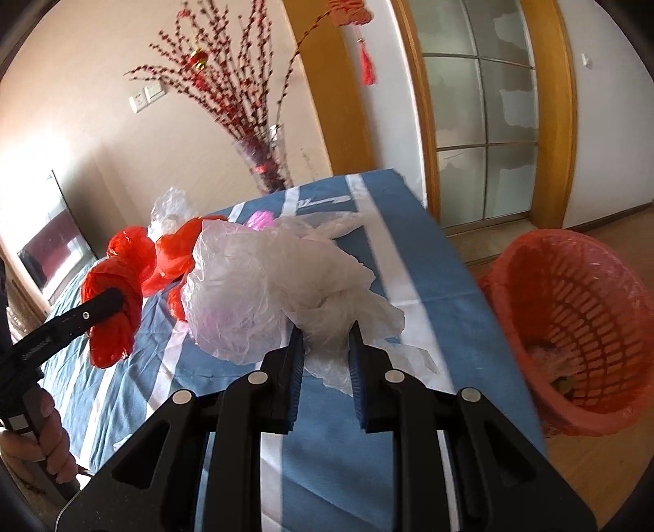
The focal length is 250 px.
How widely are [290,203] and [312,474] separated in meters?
0.438

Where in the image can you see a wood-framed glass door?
(482, 123)

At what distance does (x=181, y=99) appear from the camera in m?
0.662

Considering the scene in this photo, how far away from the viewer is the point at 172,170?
0.838 metres

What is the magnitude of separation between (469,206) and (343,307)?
153.3 centimetres

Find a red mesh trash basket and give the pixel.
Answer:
(581, 303)

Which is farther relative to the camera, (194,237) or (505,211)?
(505,211)

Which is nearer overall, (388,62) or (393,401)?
(393,401)

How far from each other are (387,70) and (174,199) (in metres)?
0.790

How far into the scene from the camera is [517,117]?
93.7cm

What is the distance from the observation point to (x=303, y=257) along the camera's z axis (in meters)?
0.106

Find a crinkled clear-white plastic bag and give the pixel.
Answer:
(262, 278)

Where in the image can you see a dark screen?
[49,237]

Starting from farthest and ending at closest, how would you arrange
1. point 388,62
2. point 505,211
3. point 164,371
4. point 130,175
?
point 505,211 > point 130,175 > point 388,62 > point 164,371

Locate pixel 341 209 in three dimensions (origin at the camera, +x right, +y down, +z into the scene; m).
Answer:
(0.025, -0.093, 0.406)

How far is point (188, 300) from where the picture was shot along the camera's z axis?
0.104 metres

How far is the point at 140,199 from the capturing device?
2.938ft

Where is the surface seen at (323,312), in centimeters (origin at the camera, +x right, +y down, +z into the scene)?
(-0.1, 1.9, 10.6)

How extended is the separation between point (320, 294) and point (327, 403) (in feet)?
0.371

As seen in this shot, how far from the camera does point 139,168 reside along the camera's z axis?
80.4cm

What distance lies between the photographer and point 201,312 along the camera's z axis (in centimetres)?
9.9
